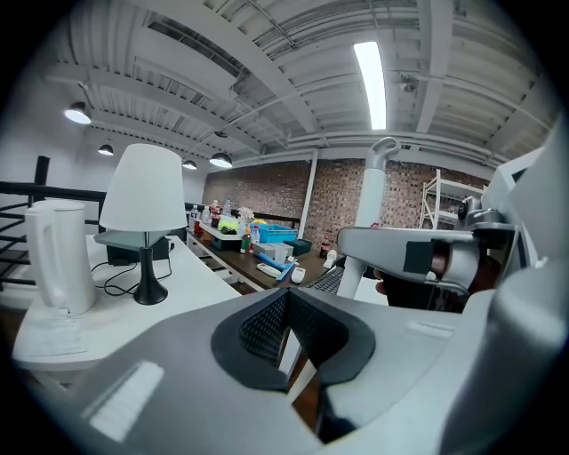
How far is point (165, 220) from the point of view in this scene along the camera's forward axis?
0.22 m

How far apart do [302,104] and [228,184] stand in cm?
357.1

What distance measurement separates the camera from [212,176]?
15.710ft

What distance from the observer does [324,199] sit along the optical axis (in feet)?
8.80

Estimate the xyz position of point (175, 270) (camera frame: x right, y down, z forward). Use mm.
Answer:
(-399, 170, 397)

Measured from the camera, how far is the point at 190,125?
259.3 cm

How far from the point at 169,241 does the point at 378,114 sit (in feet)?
7.45

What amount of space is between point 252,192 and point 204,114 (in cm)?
228.4

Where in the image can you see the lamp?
[142, 213]

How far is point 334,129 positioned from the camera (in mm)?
2323

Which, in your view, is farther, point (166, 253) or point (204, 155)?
point (204, 155)

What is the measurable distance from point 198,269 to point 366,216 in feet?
1.87

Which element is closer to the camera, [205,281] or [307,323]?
[307,323]

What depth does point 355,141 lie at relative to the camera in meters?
2.04

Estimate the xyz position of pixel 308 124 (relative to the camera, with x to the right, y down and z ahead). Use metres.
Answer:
(0.418, -1.786, 2.063)

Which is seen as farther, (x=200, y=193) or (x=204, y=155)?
(x=200, y=193)

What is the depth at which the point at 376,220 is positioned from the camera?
0.11 meters

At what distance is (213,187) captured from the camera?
4817mm

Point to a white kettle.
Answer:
[55, 258]
